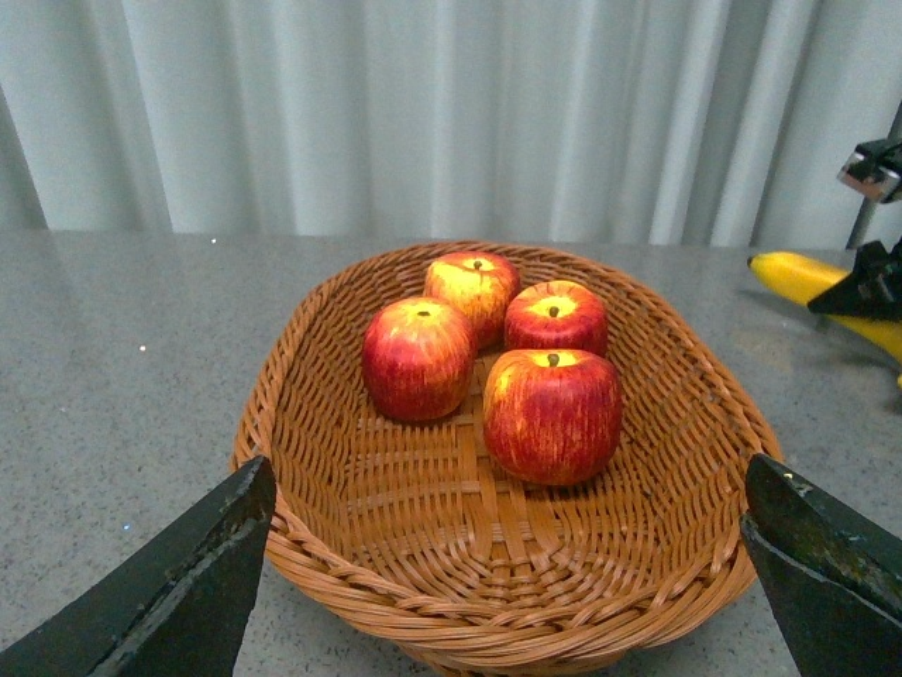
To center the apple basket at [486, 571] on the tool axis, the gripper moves 0.7 cm right and 14.0 cm down.
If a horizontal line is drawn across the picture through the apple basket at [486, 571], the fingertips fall above it.
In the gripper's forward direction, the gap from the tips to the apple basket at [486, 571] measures 8.7 cm.
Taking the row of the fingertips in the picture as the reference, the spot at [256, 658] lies below it.
